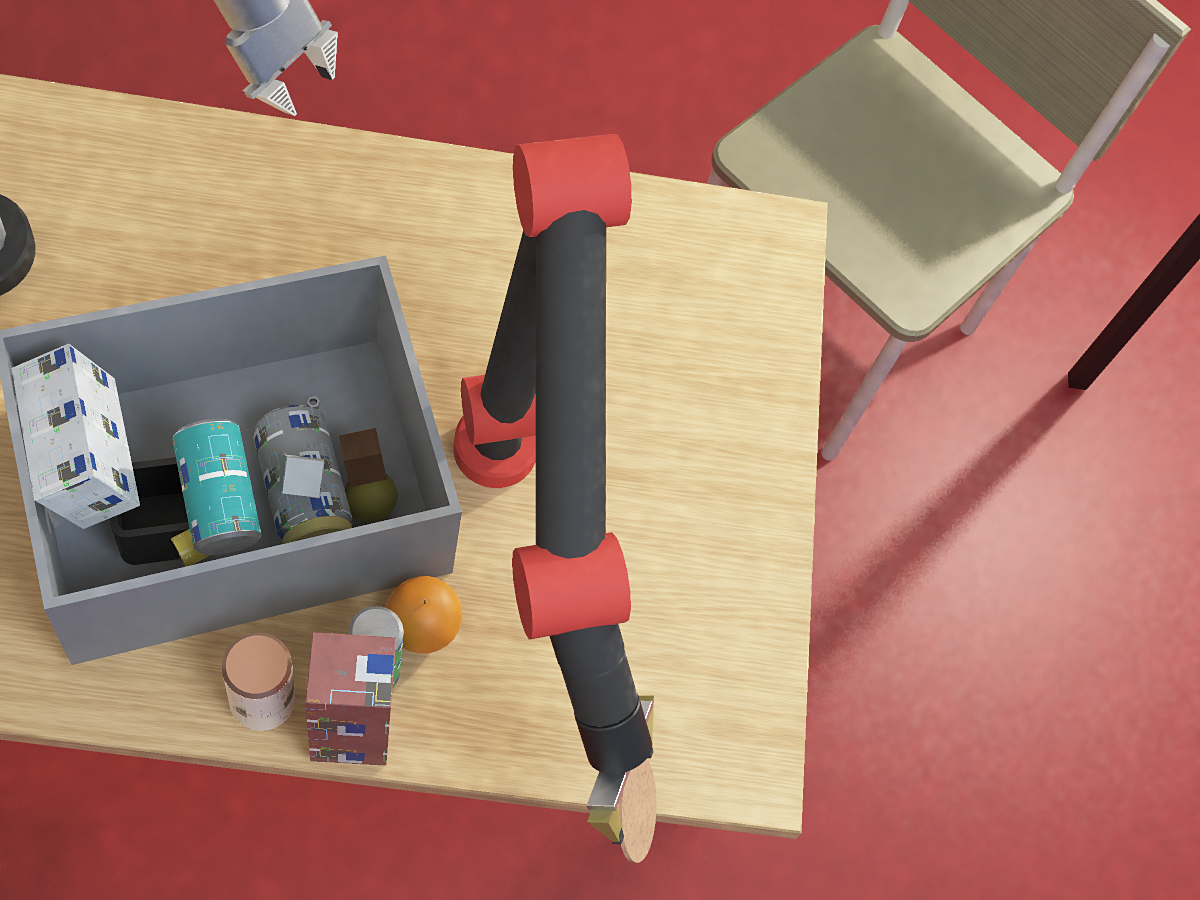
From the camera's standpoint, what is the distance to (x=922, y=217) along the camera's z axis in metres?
2.59

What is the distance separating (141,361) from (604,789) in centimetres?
75.1

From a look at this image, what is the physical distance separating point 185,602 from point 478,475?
350 millimetres

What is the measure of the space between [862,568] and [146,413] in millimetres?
1380

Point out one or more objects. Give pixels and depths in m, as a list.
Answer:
- coaster (638, 812): 1.432 m
- ball (372, 499): 1.781 m

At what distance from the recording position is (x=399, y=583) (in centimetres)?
179.6

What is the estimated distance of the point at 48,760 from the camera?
2.52m

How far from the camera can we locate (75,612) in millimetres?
1598

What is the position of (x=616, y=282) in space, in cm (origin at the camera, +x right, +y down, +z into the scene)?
(1.9, -19.7, 199.7)

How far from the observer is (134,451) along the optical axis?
182.4cm

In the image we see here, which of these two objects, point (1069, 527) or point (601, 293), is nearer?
point (601, 293)

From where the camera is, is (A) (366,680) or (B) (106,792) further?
(B) (106,792)

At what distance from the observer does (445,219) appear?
2002mm

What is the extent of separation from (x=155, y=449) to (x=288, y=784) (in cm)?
88.7

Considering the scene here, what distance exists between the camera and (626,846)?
4.597 ft

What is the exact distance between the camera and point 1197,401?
3.06 metres

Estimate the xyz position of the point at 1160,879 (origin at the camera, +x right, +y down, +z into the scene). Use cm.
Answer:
(88.4, 67.8, 267.6)

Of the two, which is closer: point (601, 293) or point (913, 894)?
point (601, 293)
